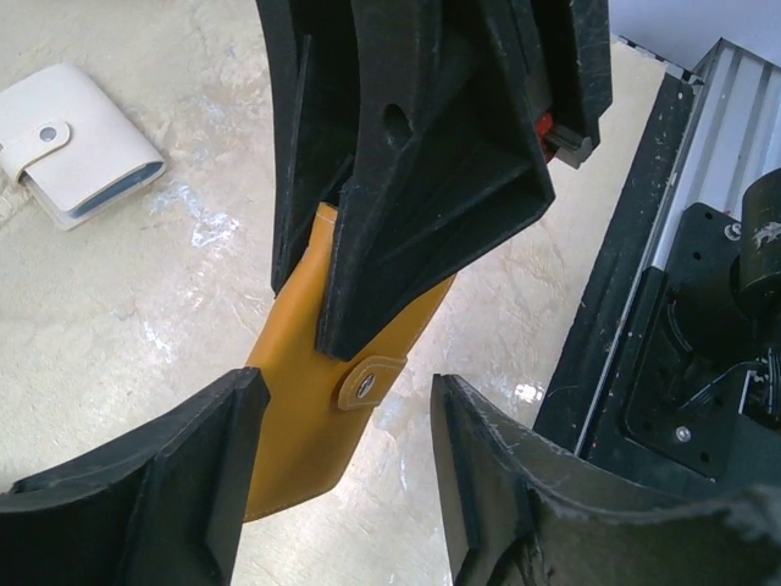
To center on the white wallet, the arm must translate left.
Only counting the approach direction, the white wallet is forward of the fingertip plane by 208mm.
